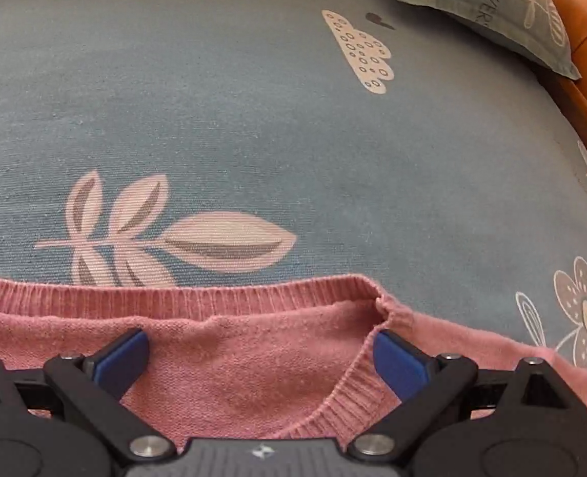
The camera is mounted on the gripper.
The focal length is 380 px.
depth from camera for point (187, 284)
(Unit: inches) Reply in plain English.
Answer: The distance from the camera to point (187, 284) is 6.4 in.
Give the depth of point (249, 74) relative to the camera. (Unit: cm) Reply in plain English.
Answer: From the viewpoint of this photo, point (249, 74) is 25.2 cm away.
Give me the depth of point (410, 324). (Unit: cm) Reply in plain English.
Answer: Point (410, 324) is at a depth of 18.2 cm.
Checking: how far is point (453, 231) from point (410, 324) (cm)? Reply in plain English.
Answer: Measured in 3D, the distance from point (453, 231) to point (410, 324) is 10.5 cm.
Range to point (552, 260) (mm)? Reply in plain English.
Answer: Measured from the camera, point (552, 260) is 309 mm away.
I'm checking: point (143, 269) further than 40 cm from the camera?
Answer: Nope
